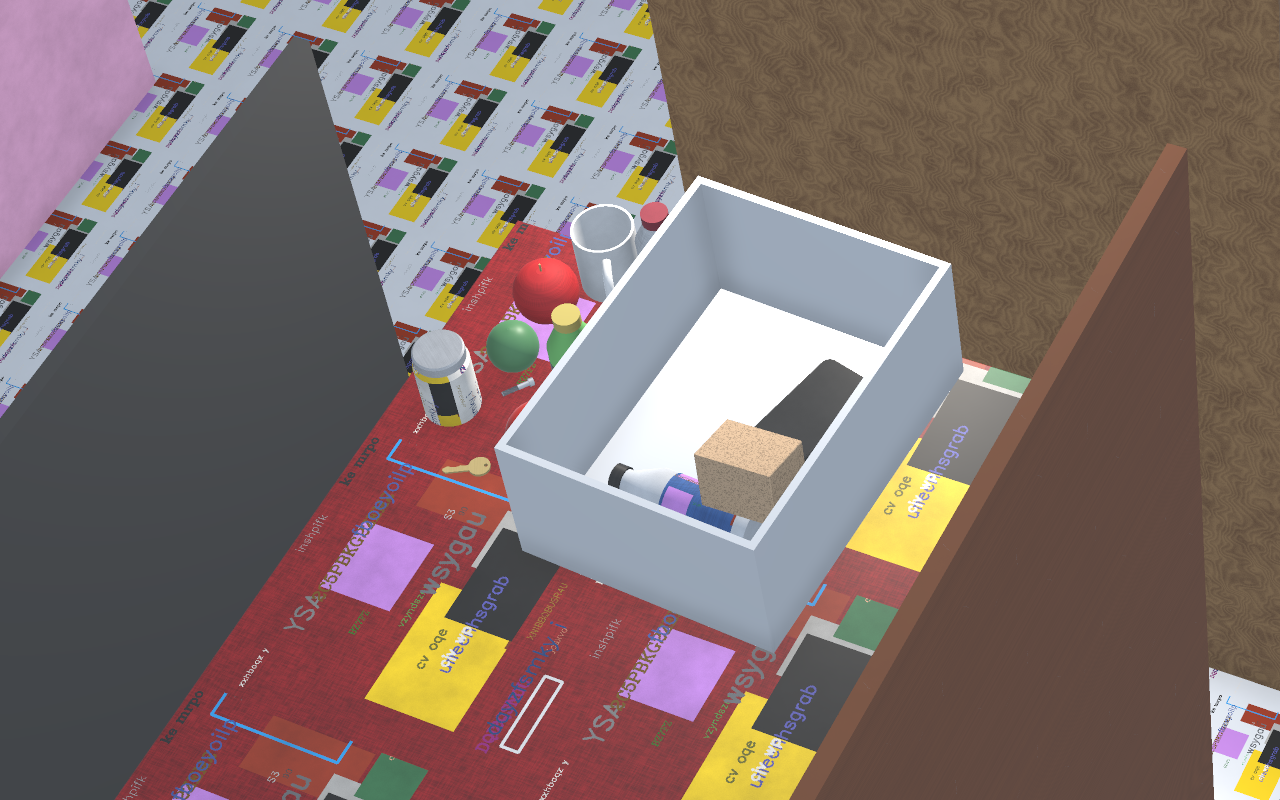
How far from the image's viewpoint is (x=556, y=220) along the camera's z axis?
5.37 metres

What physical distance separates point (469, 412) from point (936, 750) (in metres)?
0.79

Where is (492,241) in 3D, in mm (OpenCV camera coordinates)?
(-214, -230, 5362)

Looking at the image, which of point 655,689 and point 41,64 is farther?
point 41,64

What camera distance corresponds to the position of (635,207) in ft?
17.60

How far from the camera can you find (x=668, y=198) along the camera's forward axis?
536.6 cm

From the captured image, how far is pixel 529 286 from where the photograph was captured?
3.94 m

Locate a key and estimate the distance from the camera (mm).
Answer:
(471, 467), 3865 mm

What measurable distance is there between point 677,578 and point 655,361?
0.32 metres

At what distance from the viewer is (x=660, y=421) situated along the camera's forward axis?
152.31 inches

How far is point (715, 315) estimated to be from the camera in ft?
12.96

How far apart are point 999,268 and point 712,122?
1.249ft

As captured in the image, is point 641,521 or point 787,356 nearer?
point 641,521

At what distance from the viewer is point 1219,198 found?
4010mm

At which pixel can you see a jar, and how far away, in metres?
(445,378), 3.847 metres

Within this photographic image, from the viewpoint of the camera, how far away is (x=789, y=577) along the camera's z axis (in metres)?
3.63

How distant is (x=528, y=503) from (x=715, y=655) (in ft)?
0.80

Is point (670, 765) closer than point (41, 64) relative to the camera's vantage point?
Yes

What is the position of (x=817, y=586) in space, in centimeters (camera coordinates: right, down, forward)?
(17.8, 18.7, 370.4)
